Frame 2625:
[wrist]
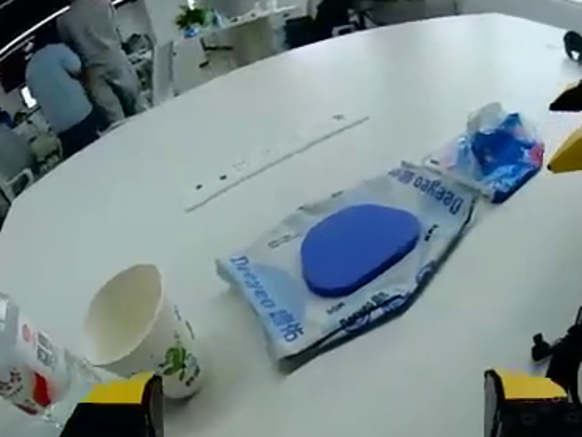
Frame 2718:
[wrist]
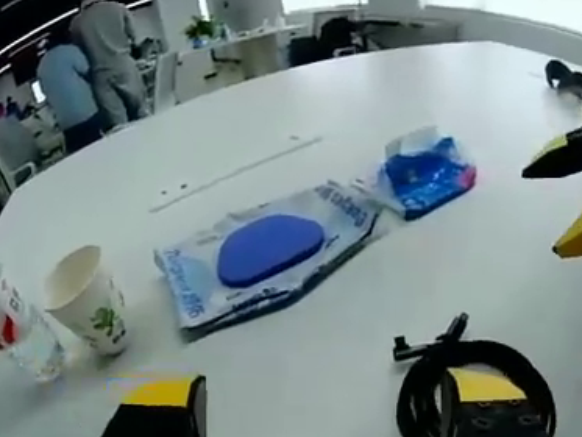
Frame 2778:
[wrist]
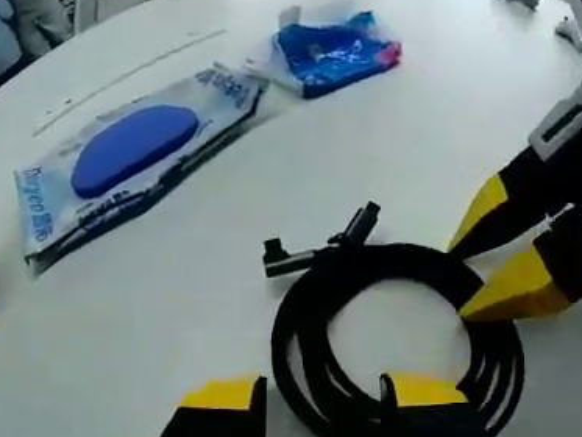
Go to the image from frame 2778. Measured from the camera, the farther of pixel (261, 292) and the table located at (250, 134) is the table located at (250, 134).
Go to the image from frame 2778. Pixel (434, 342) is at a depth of 13.1 centimetres.
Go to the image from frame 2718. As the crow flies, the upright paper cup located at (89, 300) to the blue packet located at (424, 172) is 37.5 centimetres.
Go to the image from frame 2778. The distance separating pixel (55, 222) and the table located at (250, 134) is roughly 15.8 centimetres.
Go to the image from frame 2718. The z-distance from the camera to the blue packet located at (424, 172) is 37.4 centimetres.
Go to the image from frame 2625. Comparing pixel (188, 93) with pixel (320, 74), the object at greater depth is pixel (188, 93).
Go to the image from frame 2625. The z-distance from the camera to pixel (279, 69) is 80.2 centimetres.
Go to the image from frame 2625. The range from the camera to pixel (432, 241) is 25.2 centimetres.
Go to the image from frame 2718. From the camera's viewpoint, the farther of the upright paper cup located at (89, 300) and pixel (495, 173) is pixel (495, 173).
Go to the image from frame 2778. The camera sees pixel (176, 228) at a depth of 18.8 centimetres.
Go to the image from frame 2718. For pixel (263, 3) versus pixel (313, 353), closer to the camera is pixel (313, 353).
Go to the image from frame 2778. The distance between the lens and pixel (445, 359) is 12.5 centimetres.
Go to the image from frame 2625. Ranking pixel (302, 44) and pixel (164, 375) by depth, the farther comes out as pixel (302, 44).
